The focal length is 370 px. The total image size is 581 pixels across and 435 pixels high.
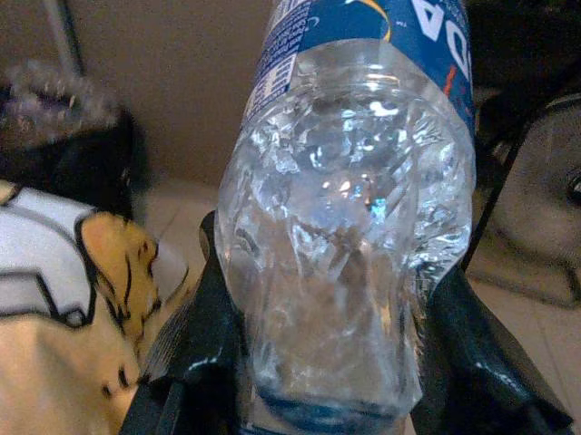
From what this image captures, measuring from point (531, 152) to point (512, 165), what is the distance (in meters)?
0.059

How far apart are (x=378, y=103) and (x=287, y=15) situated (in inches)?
1.88

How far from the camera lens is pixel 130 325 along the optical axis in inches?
11.75

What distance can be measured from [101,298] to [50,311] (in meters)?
0.041

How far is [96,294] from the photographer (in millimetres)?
270

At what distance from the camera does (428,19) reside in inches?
3.53

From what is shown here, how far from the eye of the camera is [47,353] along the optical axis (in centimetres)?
22.1

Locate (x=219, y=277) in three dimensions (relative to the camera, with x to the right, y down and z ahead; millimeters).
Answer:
(-14, 11, 70)

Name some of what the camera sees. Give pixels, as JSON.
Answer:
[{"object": "bottle", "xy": [349, 236]}]

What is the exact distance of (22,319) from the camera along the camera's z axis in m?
0.218

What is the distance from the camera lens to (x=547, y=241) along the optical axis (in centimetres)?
100.5

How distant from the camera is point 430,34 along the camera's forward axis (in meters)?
0.088

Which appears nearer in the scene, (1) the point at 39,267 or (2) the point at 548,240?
(1) the point at 39,267

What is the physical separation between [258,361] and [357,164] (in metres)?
0.040

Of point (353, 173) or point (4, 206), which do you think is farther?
point (4, 206)

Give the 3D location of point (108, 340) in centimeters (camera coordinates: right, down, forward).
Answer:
(-13.3, 8.9, 26.5)

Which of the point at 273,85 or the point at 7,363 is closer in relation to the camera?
the point at 273,85

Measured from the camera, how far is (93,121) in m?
0.827
